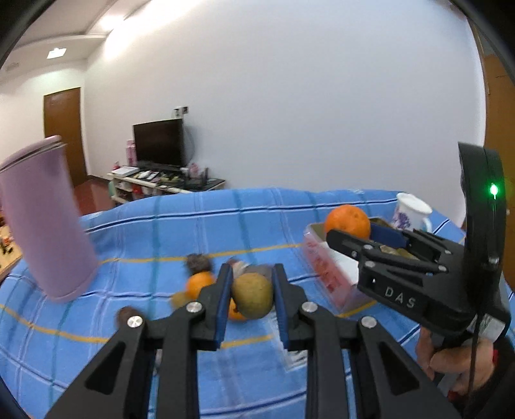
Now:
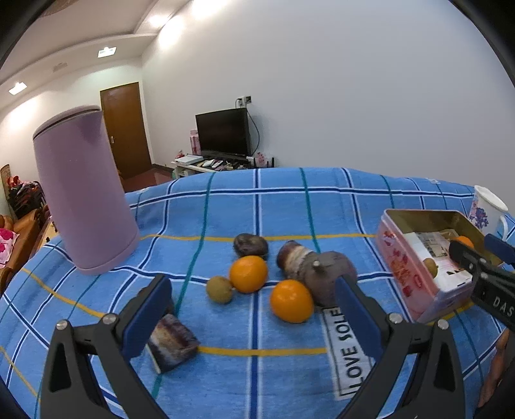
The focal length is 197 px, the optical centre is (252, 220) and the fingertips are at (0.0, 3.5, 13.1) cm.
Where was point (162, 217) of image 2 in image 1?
[118, 241]
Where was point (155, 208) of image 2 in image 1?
[110, 232]
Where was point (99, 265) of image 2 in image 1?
[70, 292]
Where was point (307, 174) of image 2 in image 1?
[242, 196]
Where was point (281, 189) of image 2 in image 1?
[221, 211]
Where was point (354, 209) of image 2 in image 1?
[283, 224]
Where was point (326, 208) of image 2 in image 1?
[259, 225]
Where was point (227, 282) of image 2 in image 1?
[188, 296]
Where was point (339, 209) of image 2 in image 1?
[269, 226]
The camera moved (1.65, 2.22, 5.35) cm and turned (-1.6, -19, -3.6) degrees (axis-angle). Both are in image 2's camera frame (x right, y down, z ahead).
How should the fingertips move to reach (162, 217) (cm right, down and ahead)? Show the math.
In image 1: (118, 241)
Lens distortion: too large to triangulate
Estimated depth ~ 31.6 cm
Right of the camera ~ -15.5 cm
Down from the camera ~ -0.5 cm
From the fingertips = (right, down, depth) - fingertips = (-15.5, -0.5, 31.6) - (0.0, 3.5, 13.1) = (-15.5, -4.0, 18.5) cm
Between the fingers? no
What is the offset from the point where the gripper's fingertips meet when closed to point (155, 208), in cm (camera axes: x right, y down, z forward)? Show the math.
In image 1: (110, 232)
Lens distortion: too large to triangulate
Estimated depth ~ 32.6 cm
Right of the camera ~ -17.4 cm
Down from the camera ~ -2.2 cm
From the fingertips = (right, down, depth) - fingertips = (-17.4, -2.2, 32.6) - (0.0, 3.5, 13.1) = (-17.4, -5.7, 19.5) cm
Between the fingers? no
